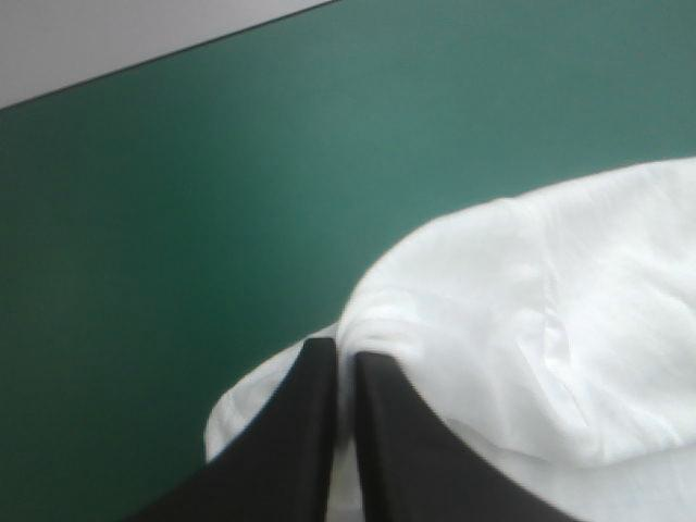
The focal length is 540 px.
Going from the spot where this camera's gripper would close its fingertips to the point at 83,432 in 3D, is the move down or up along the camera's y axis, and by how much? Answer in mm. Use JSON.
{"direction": "down", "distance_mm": 50}

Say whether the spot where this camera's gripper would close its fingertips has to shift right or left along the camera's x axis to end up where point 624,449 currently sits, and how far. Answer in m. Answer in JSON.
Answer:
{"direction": "right", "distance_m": 0.091}

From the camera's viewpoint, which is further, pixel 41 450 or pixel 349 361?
pixel 41 450

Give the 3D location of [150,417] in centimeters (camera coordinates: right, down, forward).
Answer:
(-8.0, 7.6, 22.5)

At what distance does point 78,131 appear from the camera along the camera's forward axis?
282 millimetres

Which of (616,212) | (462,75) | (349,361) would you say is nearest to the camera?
(349,361)

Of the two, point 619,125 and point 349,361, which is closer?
point 349,361

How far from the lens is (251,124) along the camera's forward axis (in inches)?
10.78

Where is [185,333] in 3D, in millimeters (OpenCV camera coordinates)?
(-69, 43, 237)

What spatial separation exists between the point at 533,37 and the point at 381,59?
78 millimetres

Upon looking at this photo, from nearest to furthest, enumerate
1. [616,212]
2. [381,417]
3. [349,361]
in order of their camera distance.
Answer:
[381,417] < [349,361] < [616,212]

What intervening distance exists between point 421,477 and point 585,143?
0.736ft

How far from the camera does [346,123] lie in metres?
0.269

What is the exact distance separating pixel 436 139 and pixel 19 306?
0.209m

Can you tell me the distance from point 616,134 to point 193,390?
8.75 inches

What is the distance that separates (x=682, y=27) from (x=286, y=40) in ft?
0.657

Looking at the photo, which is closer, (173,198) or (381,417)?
(381,417)

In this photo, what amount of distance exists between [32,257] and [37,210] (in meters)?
0.025

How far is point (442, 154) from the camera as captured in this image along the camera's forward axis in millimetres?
257

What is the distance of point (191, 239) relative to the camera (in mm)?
253

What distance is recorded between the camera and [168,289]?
245 millimetres

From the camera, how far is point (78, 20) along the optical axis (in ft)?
1.020

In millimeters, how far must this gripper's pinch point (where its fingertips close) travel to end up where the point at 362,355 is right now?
17

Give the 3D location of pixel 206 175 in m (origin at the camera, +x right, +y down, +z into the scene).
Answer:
(-0.068, -0.029, 0.265)

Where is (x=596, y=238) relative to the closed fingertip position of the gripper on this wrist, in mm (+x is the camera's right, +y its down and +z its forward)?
(94, -30, 84)

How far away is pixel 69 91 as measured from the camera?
0.292 metres

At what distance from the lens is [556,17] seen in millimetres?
279
